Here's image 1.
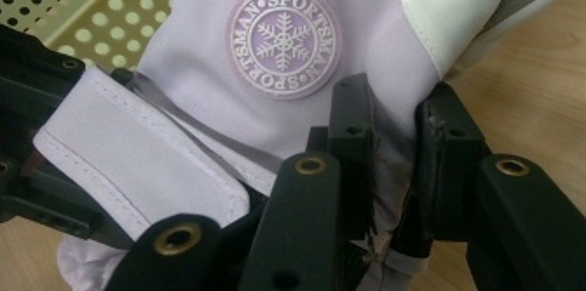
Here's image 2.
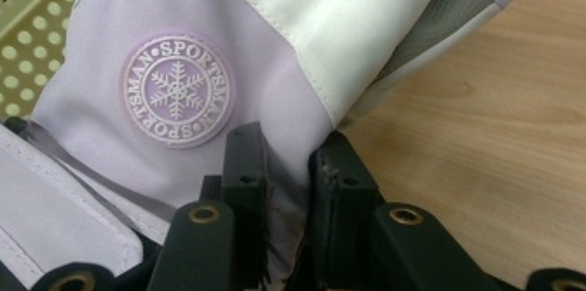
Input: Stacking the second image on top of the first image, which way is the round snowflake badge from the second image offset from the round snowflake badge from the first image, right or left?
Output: left
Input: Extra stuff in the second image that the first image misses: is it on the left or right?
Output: right
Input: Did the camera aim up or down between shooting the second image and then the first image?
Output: down
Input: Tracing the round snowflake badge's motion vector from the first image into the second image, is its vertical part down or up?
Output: down
